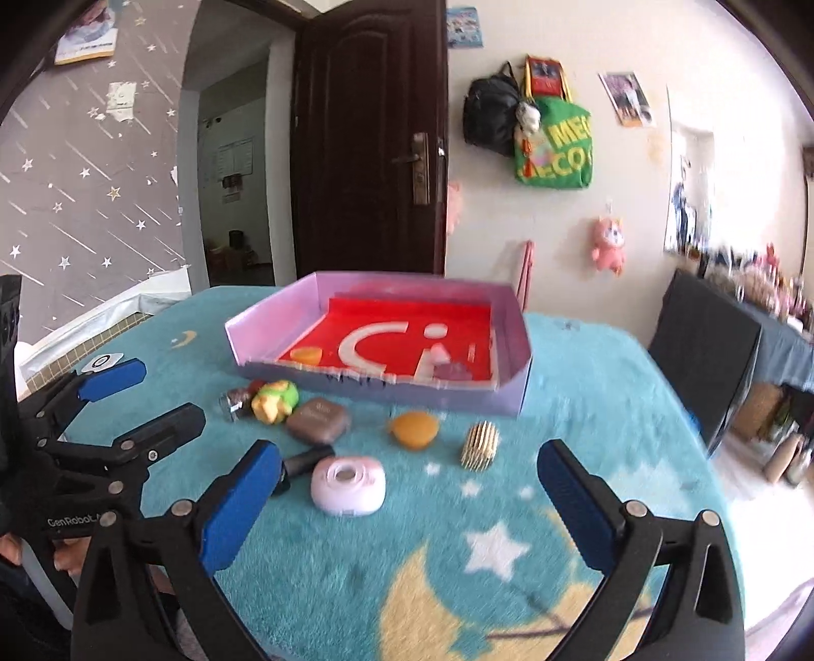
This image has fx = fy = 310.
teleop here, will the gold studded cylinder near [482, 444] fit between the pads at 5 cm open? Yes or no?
yes

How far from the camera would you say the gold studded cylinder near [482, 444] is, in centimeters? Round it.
Approximately 22 cm.

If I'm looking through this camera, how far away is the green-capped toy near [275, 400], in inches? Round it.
I'd say 10 in.

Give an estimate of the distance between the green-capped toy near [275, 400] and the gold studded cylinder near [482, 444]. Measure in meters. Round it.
0.18 m

